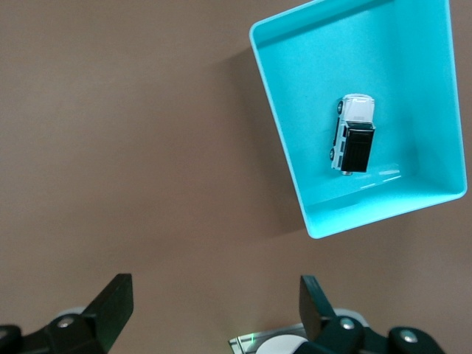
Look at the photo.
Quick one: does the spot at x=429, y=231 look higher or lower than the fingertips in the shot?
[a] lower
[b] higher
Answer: [b] higher
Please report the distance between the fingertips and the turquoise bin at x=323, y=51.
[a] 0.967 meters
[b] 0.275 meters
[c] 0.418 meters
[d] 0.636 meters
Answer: [c] 0.418 meters
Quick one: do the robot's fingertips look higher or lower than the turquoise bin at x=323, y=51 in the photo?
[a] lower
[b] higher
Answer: [a] lower
